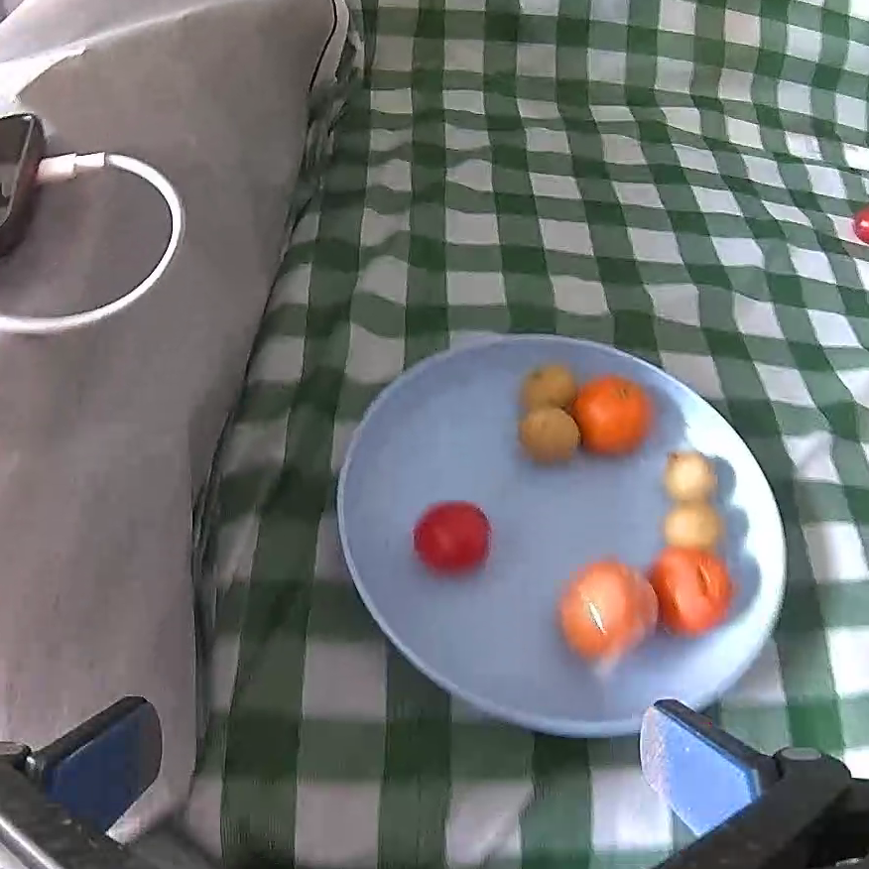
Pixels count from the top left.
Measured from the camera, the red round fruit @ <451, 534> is 30 centimetres away.
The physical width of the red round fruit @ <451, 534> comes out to 3 centimetres.
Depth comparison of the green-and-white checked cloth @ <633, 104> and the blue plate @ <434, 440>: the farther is the green-and-white checked cloth.
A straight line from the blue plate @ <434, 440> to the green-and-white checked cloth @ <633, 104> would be 41 centimetres long.
